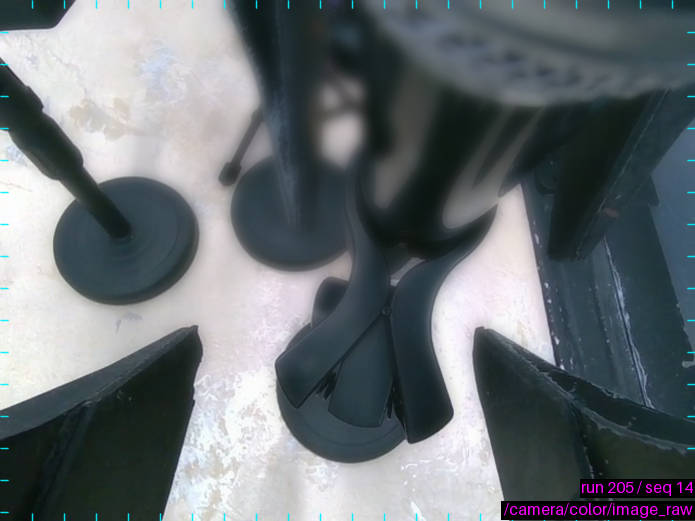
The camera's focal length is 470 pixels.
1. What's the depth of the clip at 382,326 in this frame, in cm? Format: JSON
{"estimate_cm": 13.4}
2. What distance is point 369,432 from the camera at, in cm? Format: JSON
{"estimate_cm": 33.0}
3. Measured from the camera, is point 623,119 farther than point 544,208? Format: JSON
{"estimate": false}
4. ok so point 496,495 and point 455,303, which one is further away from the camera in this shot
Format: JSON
{"estimate": "point 455,303"}
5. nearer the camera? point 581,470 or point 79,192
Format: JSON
{"estimate": "point 581,470"}
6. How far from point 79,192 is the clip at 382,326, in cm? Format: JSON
{"estimate_cm": 26.3}
